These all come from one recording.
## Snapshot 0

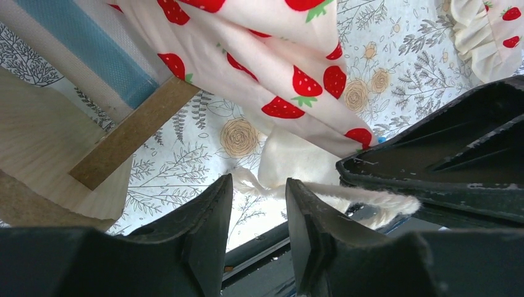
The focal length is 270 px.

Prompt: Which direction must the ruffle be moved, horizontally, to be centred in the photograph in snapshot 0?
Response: left

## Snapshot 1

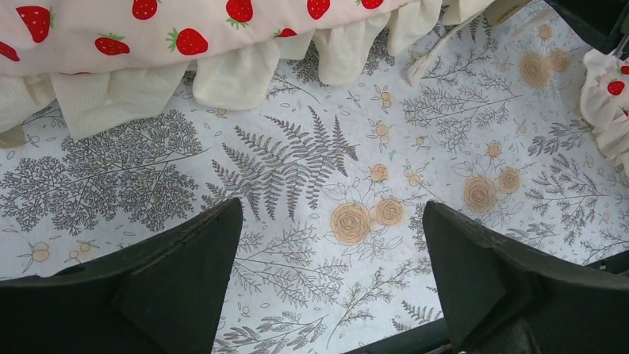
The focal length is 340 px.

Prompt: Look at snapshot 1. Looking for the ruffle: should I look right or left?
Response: right

